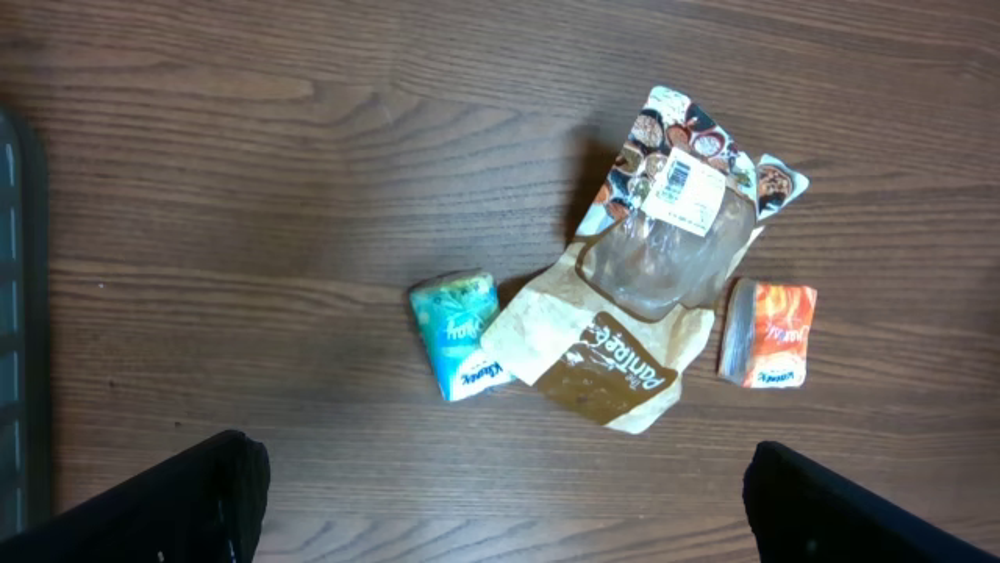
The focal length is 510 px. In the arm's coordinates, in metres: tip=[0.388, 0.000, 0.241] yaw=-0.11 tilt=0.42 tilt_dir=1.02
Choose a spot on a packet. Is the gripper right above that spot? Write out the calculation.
Packet: pixel (453, 299)
Going straight down, the gripper lands at: (433, 312)
Error right in the image ≈ 0.012 m
Error up in the image ≈ 0.008 m
Image right, in the arm's axes = (cos(yaw), sin(yaw)) = (cos(-0.11), sin(-0.11)) = (0.994, -0.110)
Image up, in the arm's axes = (-sin(yaw), cos(yaw)) = (0.110, 0.994)
Move = error right × image right + error up × image up = 0.012 × (0.994, -0.110) + 0.008 × (0.110, 0.994) = (0.013, 0.007) m
Goal = tip + move = (0.388, 0.000) + (0.013, 0.007) = (0.401, 0.007) m
Distance to move = √(0.013² + 0.007²) = 0.015 m
Lined up (within 0.02 m)? 0.015 < 0.02, so yes
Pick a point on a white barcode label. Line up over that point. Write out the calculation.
White barcode label: pixel (682, 202)
Going straight down, the gripper lands at: (433, 312)
Error right in the image ≈ 0.143 m
Error up in the image ≈ 0.067 m
Image right, in the arm's axes = (cos(yaw), sin(yaw)) = (cos(-0.11), sin(-0.11)) = (0.994, -0.110)
Image up, in the arm's axes = (-sin(yaw), cos(yaw)) = (0.110, 0.994)
Move = error right × image right + error up × image up = 0.143 × (0.994, -0.110) + 0.067 × (0.110, 0.994) = (0.150, 0.051) m
Goal = tip + move = (0.388, 0.000) + (0.150, 0.051) = (0.538, 0.051) m
Distance to move = √(0.150² + 0.051²) = 0.158 m
Lined up before the move (within 0.02 m)? 0.158 ≥ 0.02, so no
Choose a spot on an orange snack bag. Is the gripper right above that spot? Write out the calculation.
Orange snack bag: pixel (769, 319)
Going straight down, the gripper lands at: (433, 312)
Error right in the image ≈ 0.230 m
Error up in the image ≈ -0.009 m
Image right, in the arm's axes = (cos(yaw), sin(yaw)) = (cos(-0.11), sin(-0.11)) = (0.994, -0.110)
Image up, in the arm's axes = (-sin(yaw), cos(yaw)) = (0.110, 0.994)
Move = error right × image right + error up × image up = 0.230 × (0.994, -0.110) + (-0.009) × (0.110, 0.994) = (0.228, -0.034) m
Goal = tip + move = (0.388, 0.000) + (0.228, -0.034) = (0.616, -0.034) m
Distance to move = √(0.228² + (-0.034)²) = 0.231 m
Lined up (within 0.02 m)? 0.231 ≥ 0.02, so no
